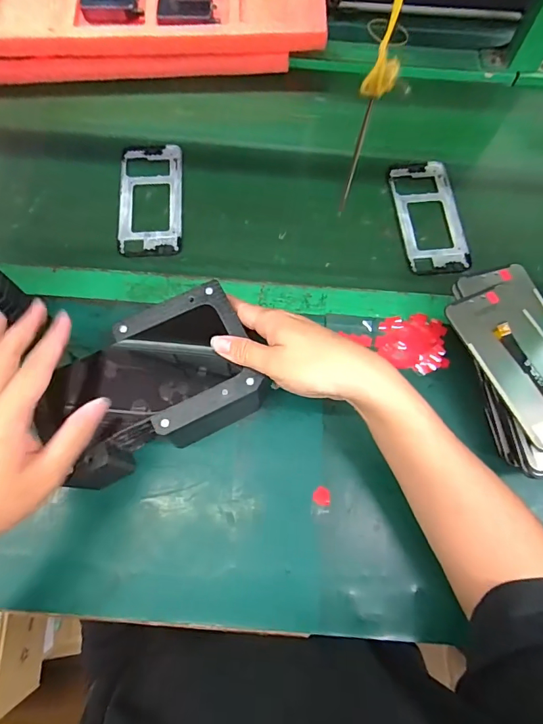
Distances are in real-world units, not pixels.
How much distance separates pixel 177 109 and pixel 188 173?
106mm

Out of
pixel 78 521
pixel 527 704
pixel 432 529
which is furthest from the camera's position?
pixel 78 521

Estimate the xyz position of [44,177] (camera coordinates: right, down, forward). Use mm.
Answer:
(-304, -247, 578)

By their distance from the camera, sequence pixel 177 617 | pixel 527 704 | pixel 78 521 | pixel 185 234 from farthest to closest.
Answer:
pixel 185 234
pixel 78 521
pixel 177 617
pixel 527 704

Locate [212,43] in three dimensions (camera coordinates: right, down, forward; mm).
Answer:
(-76, -411, 557)

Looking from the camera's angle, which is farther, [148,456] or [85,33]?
[85,33]

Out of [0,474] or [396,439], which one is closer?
[0,474]

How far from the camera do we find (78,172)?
0.587 meters

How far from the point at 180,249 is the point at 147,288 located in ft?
0.210

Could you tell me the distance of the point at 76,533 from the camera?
16.47 inches

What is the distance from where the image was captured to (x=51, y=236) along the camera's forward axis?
0.524 metres

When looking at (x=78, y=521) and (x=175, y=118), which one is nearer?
(x=78, y=521)

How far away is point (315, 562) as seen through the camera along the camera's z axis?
40.6 cm

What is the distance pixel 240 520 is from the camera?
1.346 ft

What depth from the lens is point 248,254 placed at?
0.513 meters

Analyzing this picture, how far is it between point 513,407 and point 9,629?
30.47 inches

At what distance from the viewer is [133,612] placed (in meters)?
0.387

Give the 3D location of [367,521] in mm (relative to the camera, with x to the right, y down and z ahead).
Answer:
(93, 154, 418)

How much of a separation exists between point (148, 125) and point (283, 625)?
24.49 inches

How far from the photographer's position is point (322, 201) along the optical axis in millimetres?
537

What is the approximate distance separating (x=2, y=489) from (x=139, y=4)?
0.615 metres

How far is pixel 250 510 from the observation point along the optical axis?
0.413m

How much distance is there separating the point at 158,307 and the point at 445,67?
0.558m
